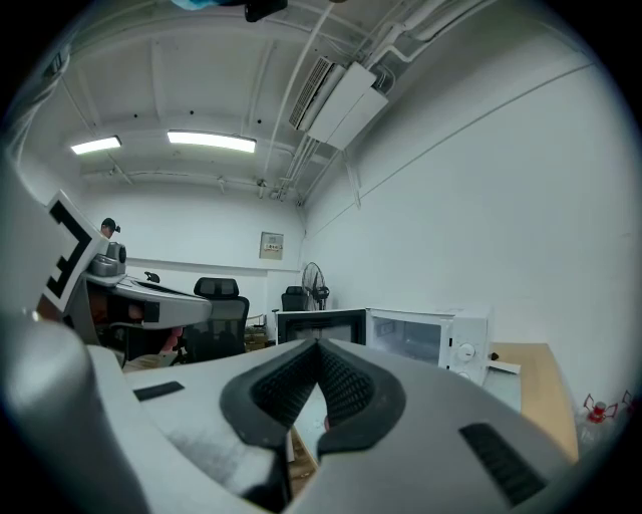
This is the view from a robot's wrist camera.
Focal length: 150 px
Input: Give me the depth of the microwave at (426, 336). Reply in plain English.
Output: The microwave at (426, 336) appears at a camera distance of 56 centimetres.
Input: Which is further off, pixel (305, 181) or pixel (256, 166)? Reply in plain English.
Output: Between pixel (305, 181) and pixel (256, 166), the greater distance from the camera belongs to pixel (305, 181).
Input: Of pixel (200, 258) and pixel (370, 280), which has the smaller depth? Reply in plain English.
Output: The nearer to the camera, of pixel (200, 258) and pixel (370, 280), is pixel (370, 280).
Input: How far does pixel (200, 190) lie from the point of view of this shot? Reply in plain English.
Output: In this image, the depth of pixel (200, 190) is roughly 237 centimetres.
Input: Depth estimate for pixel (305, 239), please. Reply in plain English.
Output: The distance between the lens and pixel (305, 239) is 308 centimetres.
